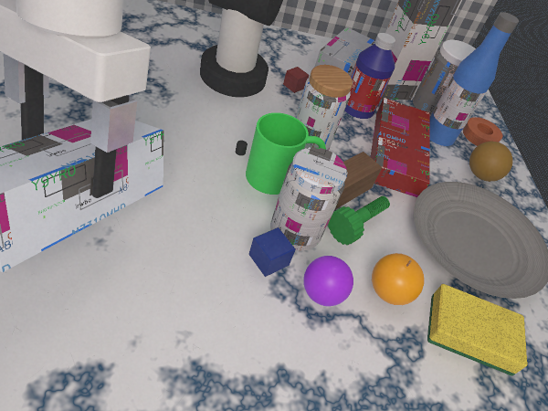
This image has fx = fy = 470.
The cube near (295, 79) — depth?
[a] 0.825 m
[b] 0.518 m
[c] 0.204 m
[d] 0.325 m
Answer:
a
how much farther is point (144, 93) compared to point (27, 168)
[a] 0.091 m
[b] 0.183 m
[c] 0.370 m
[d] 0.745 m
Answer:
c
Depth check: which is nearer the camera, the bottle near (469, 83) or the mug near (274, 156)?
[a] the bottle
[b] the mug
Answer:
b
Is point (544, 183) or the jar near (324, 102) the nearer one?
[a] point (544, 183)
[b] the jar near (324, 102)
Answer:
b
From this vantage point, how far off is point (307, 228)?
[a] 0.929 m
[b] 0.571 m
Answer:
b
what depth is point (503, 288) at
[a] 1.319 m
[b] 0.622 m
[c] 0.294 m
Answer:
b
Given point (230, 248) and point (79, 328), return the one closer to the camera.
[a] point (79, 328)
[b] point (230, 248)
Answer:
a
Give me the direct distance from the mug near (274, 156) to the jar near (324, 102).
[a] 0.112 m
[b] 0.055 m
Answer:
a
